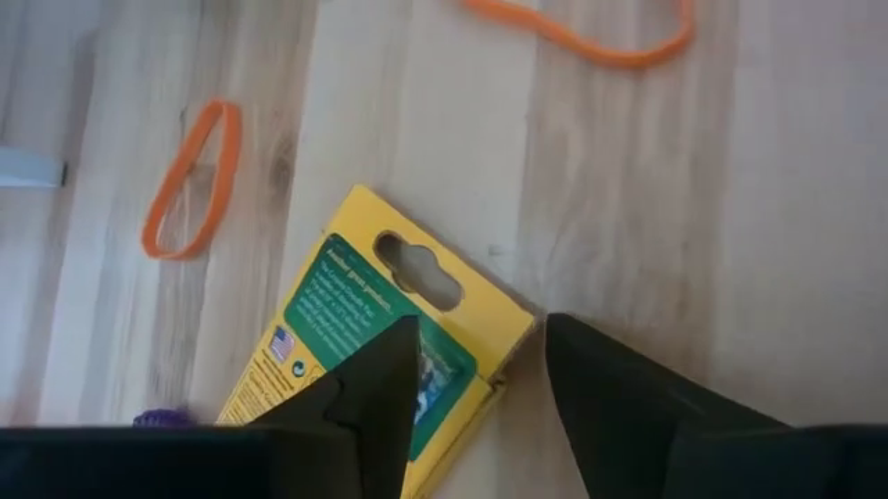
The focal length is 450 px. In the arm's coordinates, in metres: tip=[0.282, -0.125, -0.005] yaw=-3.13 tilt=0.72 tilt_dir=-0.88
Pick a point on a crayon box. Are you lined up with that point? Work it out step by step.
Crayon box: pixel (330, 308)
Going straight down, the gripper lands at: (488, 332)
Error right in the picture ≈ -0.045 m
Error up in the picture ≈ 0.008 m
Picture right, in the arm's axes = (cos(yaw), sin(yaw)) = (cos(-3.13), sin(-3.13)) = (-1.000, -0.012)
Picture up, in the arm's axes = (-sin(yaw), cos(yaw)) = (0.012, -1.000)
Move = error right × picture right + error up × picture up = -0.045 × (-1.000, -0.012) + 0.008 × (0.012, -1.000) = (0.045, -0.007) m
New position = tip + move = (0.282, -0.125) + (0.045, -0.007) = (0.327, -0.132) m
Distance to move = √(0.045² + (-0.007)²) = 0.046 m
Lined up (within 0.02 m)? 0.046 ≥ 0.02, so no
